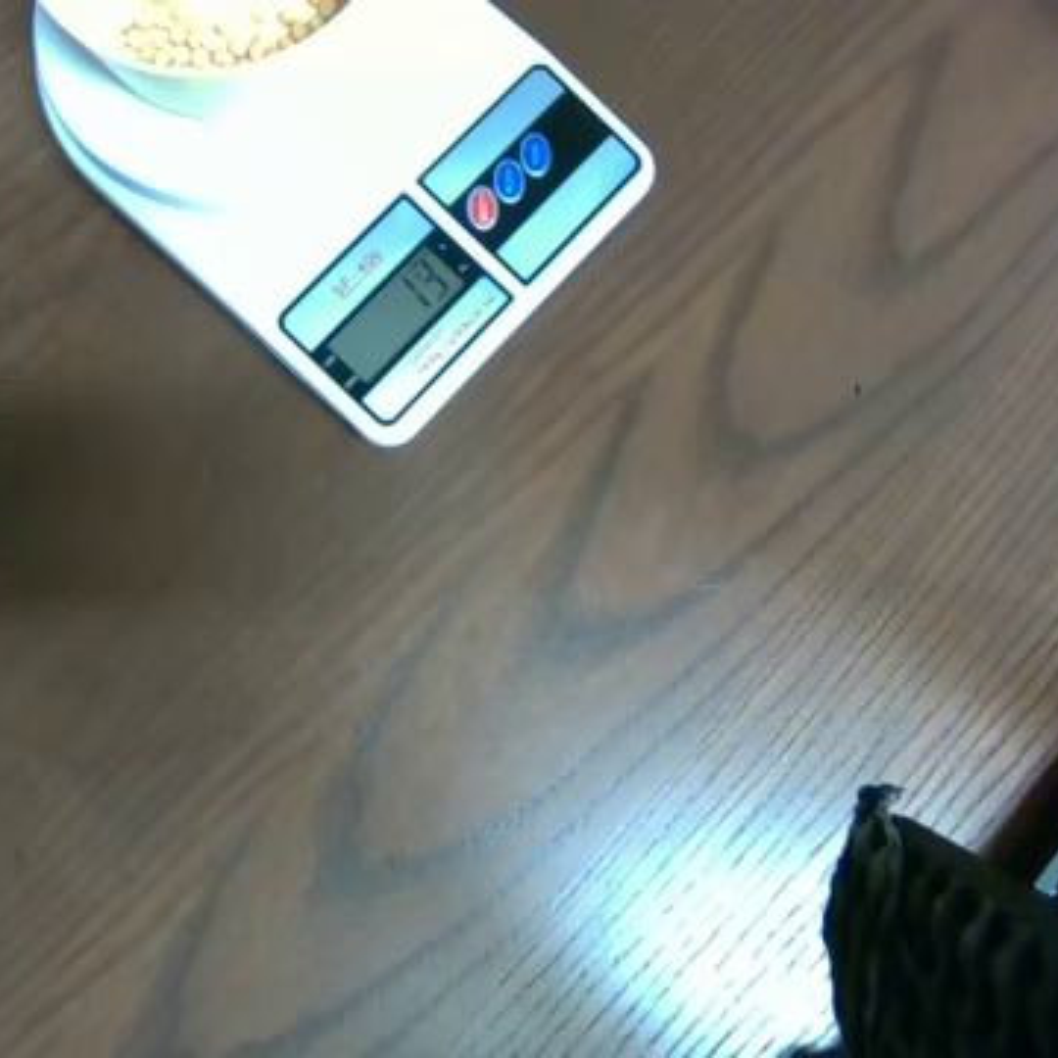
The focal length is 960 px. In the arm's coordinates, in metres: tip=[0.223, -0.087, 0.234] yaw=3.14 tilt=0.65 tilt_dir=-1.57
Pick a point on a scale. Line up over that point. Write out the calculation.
Scale: pixel (380, 204)
Spot straight below the gripper: (398, 759)
Gap right in the image ≈ -0.007 m
Gap up in the image ≈ 0.194 m
Image right, in the arm's axes = (cos(yaw), sin(yaw)) = (cos(3.14), sin(3.14)) = (-1.000, 0.002)
Image up, in the arm's axes = (-sin(yaw), cos(yaw)) = (-0.002, -1.000)
Move = gap right × image right + gap up × image up = -0.007 × (-1.000, 0.002) + 0.194 × (-0.002, -1.000) = (0.007, -0.194) m
New position = tip + move = (0.223, -0.087) + (0.007, -0.194) = (0.230, -0.281) m
Length of the move = √(0.007² + (-0.194)²) = 0.194 m
Lined up already (within 0.02 m)? 0.194 ≥ 0.02, so no
